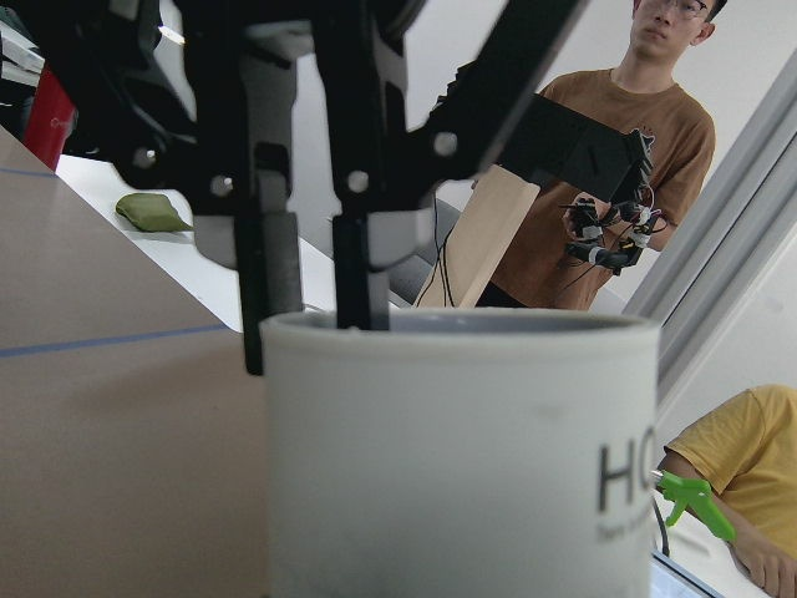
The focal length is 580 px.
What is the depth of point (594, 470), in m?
0.123
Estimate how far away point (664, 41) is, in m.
1.491
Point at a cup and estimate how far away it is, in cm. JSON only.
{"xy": [461, 454], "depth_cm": 11.6}
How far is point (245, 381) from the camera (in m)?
0.601
